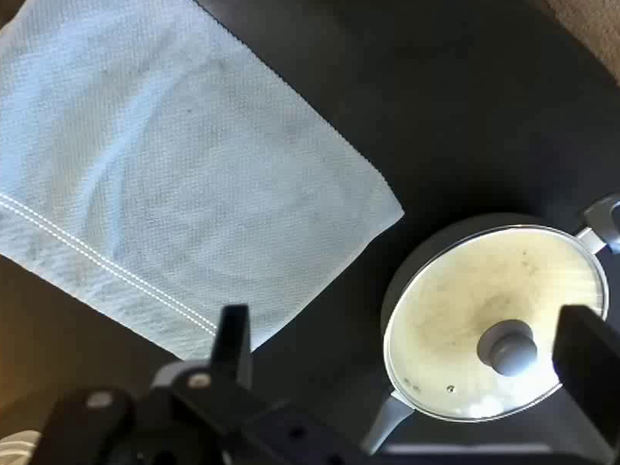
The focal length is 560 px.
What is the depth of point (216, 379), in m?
0.116
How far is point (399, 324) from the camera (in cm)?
67.4
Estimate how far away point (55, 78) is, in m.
0.548
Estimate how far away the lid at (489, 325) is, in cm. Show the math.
Actual size ≈ 27.6 cm
Edge pixels: (432, 414), (552, 229)
Size in the image = √((552 - 432)² + (414 - 229)²) = 221 px
Depth = focal length · actual size / size in the image = 560 · 27.6 / 221 = 69.9 cm
